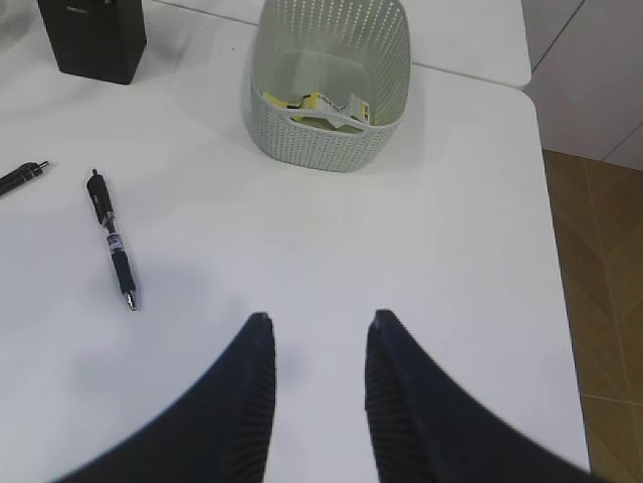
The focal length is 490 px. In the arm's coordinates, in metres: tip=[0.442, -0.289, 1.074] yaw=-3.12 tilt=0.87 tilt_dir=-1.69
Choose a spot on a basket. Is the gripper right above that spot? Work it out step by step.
Basket: pixel (330, 141)
Going straight down, the gripper lands at: (247, 413)
Gap right in the image ~ 0.062 m
Gap up in the image ~ 0.234 m
Image right, in the arm's axes = (cos(yaw), sin(yaw)) = (cos(-3.12), sin(-3.12)) = (-1.000, -0.022)
Image up, in the arm's axes = (-sin(yaw), cos(yaw)) = (0.022, -1.000)
Move = gap right * image right + gap up * image up = 0.062 * (-1.000, -0.022) + 0.234 * (0.022, -1.000) = (-0.057, -0.235) m
New position = tip + move = (0.442, -0.289) + (-0.057, -0.235) = (0.385, -0.524) m
Length of the move = sqrt((-0.057)**2 + (-0.235)**2) = 0.242 m
Lined up (within 0.02 m)? 0.242 >= 0.02, so no
